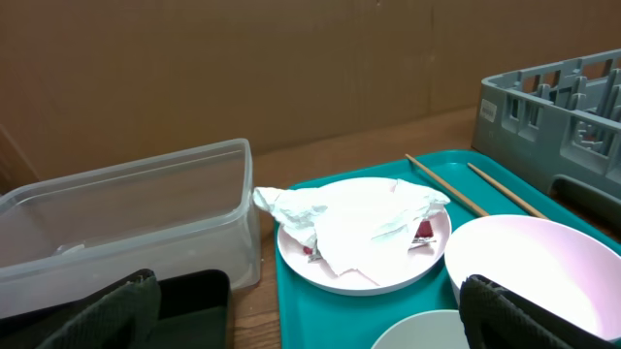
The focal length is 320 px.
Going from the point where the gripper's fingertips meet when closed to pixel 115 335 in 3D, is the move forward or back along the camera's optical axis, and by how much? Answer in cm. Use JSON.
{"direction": "back", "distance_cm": 1.9}

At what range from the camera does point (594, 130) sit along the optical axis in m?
0.308

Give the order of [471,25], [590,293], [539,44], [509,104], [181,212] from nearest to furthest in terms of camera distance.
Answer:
[590,293], [509,104], [181,212], [471,25], [539,44]

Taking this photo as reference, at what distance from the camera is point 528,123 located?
383mm

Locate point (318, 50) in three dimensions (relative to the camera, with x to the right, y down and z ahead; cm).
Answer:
(1.2, -21.9, 55.5)

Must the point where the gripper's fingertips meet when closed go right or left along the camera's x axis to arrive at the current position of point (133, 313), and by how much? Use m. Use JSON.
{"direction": "left", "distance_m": 0.046}

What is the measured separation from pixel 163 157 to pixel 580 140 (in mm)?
489

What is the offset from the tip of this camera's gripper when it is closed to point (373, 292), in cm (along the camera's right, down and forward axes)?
(5.5, 6.9, 18.1)

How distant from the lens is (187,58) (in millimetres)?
533

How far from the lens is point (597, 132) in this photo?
30.5cm

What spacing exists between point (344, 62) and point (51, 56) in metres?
0.488

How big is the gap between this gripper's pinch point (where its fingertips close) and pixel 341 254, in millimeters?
228

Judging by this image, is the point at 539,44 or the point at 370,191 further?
the point at 539,44

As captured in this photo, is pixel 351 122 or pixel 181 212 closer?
pixel 181 212

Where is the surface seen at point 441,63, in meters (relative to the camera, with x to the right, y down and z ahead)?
(0.246, -0.213, 0.597)

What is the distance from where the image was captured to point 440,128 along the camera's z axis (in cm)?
58.7

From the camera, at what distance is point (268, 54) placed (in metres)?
0.546

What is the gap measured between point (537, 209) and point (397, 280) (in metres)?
0.184

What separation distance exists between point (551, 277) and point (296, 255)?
232 mm

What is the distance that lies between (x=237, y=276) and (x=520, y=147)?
14.86 inches

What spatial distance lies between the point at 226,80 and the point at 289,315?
425 mm

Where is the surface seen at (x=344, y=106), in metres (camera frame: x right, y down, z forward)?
(0.064, -0.134, 0.610)

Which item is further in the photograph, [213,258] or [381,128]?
[381,128]

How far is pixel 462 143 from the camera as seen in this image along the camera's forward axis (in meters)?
0.519

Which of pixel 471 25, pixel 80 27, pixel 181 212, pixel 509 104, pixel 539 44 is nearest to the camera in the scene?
pixel 509 104

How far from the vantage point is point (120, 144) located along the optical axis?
23.29 inches

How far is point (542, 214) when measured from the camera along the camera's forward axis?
332 mm
